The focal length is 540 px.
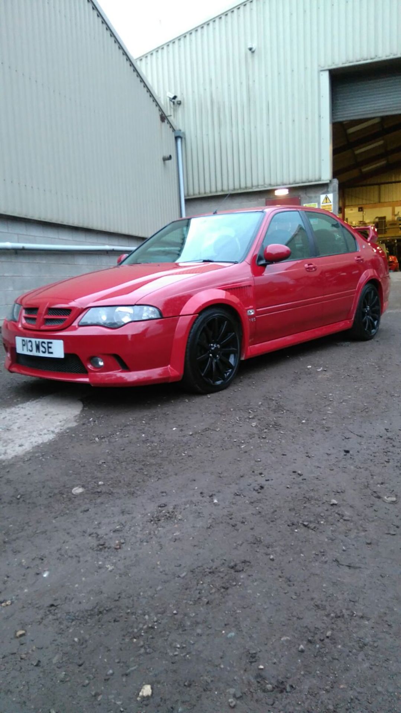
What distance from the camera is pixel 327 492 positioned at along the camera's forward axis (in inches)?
93.8

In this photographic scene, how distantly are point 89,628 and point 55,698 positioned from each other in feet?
0.80

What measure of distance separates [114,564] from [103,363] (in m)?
1.72

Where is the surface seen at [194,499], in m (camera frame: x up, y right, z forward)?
(-0.63, -0.03, 2.36)

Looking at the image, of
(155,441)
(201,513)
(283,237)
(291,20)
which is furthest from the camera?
(291,20)

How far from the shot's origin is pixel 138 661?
4.87 ft

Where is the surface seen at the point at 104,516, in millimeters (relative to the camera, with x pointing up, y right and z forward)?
(-668, -401, 2246)

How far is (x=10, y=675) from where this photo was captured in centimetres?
146

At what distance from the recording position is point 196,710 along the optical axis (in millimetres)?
1332

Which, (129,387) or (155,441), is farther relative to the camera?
(129,387)

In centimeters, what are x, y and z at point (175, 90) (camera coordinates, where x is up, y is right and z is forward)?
(759, -71, 1532)

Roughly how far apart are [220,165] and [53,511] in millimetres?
14189

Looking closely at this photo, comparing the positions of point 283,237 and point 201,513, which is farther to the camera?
point 283,237

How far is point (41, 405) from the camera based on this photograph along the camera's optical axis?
376 cm

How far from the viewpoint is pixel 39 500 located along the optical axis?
2.41m

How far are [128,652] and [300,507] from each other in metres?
0.99

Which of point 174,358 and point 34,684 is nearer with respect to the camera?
point 34,684

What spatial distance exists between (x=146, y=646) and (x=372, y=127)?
24816 mm

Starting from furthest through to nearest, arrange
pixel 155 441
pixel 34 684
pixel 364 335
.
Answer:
1. pixel 364 335
2. pixel 155 441
3. pixel 34 684

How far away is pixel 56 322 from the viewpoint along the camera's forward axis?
11.9 feet

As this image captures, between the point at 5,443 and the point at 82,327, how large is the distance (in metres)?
0.87

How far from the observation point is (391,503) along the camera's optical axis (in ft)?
7.48

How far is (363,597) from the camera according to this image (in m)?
1.72
